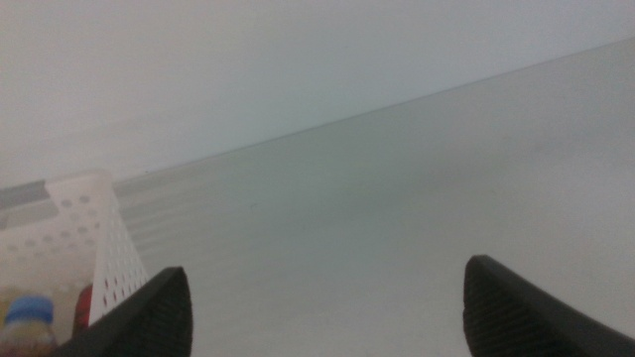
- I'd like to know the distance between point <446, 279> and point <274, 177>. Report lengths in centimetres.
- 24.9 centimetres
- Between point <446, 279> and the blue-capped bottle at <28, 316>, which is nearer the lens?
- the blue-capped bottle at <28, 316>
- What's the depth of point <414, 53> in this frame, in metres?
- 0.624 metres
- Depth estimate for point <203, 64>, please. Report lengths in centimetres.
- 54.3 centimetres
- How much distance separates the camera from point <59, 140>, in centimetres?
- 54.5 centimetres
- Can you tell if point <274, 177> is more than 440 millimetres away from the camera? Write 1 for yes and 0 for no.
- 1
